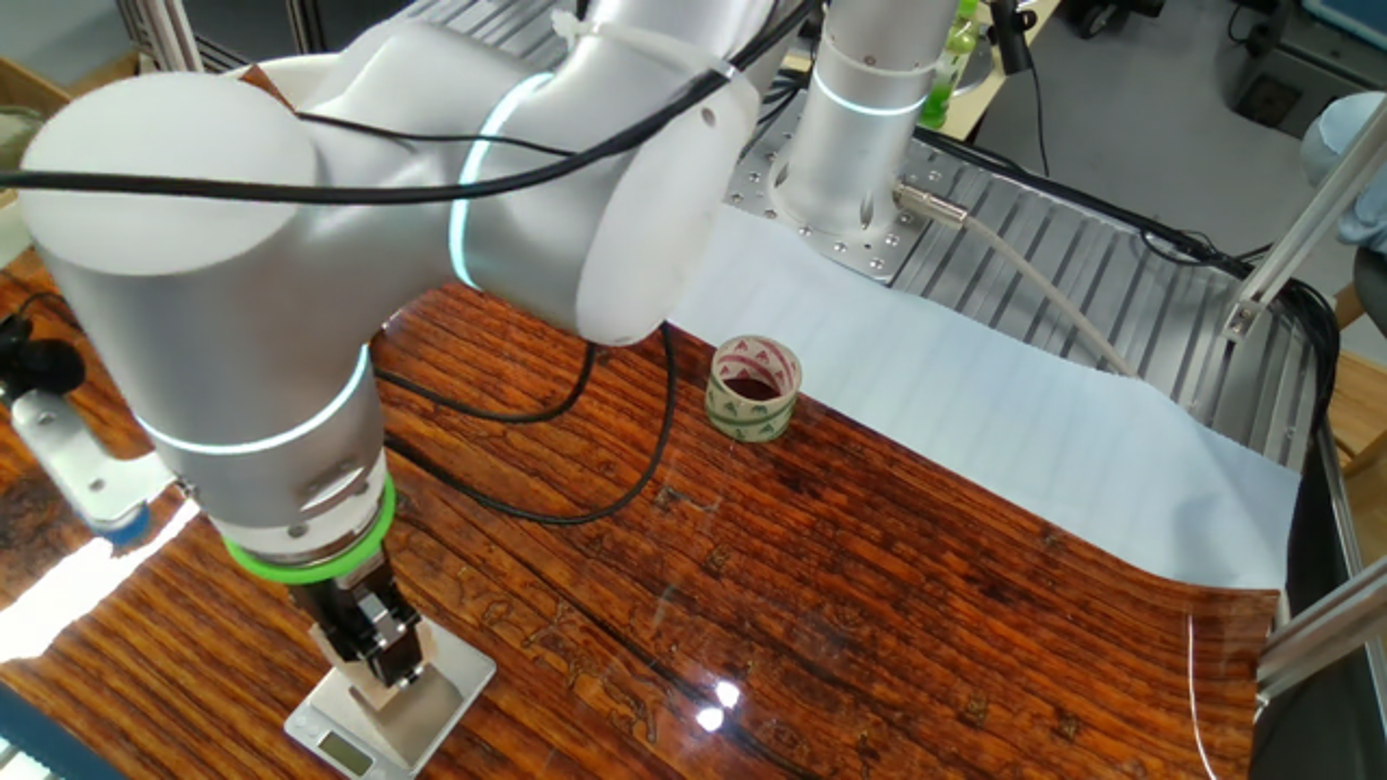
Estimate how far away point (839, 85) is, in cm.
101.3
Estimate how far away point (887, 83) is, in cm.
99.0
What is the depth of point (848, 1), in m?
0.958
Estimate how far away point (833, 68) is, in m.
1.009
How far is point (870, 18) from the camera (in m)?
0.945
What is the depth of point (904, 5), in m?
0.924
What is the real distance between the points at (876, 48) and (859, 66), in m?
0.027
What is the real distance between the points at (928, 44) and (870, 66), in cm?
5.9
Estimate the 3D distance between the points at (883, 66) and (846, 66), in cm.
3.9
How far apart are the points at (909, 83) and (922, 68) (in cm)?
1.9
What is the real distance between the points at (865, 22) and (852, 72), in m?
0.055
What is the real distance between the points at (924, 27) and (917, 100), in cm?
9.6
